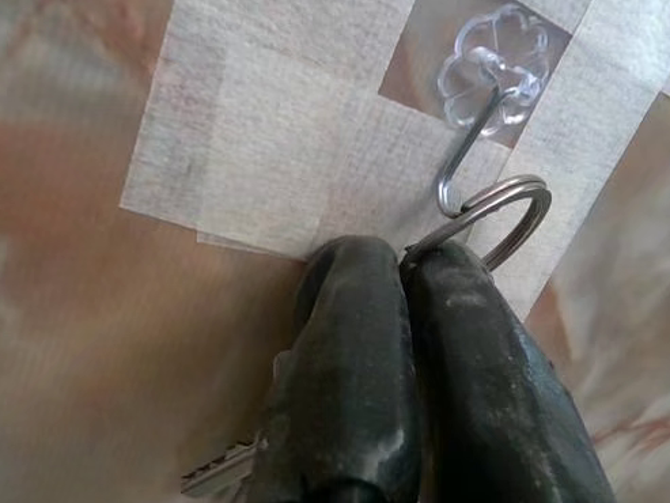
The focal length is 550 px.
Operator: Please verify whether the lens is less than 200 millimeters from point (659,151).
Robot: Yep.
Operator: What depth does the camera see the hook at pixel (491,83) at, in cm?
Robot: Approximately 9.8 centimeters.
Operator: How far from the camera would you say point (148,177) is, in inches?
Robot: Estimated at 3.3 inches.
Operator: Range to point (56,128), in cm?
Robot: I'd say 7.5 centimeters.
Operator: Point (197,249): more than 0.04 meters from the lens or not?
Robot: Yep.
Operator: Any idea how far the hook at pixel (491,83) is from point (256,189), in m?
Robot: approx 0.047 meters
